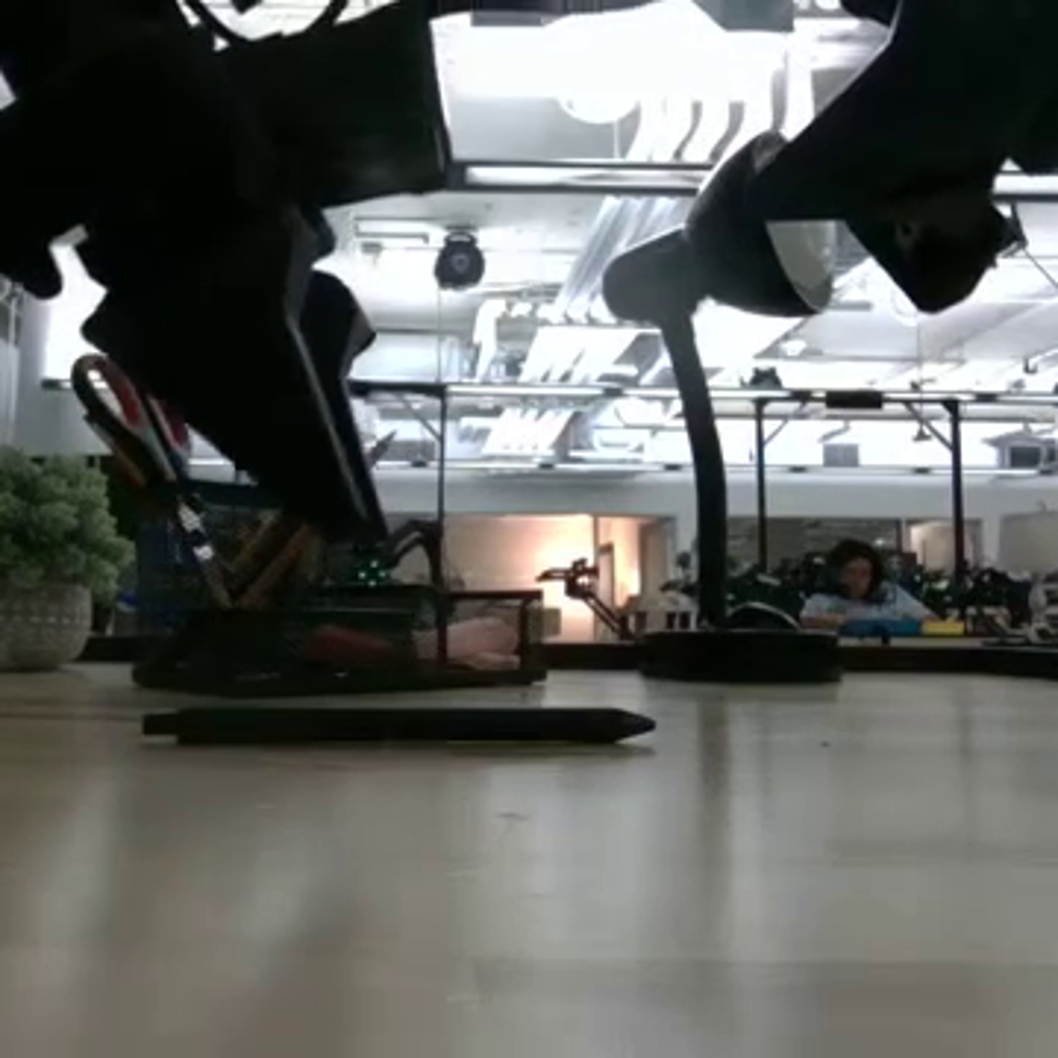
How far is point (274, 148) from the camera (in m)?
0.26
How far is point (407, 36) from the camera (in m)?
0.25
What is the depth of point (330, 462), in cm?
24.4
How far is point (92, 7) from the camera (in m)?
0.26
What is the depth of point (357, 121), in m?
0.25
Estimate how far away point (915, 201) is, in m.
0.31
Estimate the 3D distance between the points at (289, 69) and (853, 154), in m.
0.17
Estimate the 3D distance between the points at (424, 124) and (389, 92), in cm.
1.5
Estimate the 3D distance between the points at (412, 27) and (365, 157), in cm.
3.6
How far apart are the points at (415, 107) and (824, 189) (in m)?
0.14
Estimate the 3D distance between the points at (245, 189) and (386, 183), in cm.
8.1
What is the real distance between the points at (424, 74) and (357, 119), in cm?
2.2
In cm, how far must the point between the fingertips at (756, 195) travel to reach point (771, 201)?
0.7
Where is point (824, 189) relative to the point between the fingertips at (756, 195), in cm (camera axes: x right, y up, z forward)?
1.8, -0.1, -0.8
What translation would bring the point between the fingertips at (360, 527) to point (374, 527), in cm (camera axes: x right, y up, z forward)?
0.4, 0.0, 2.0
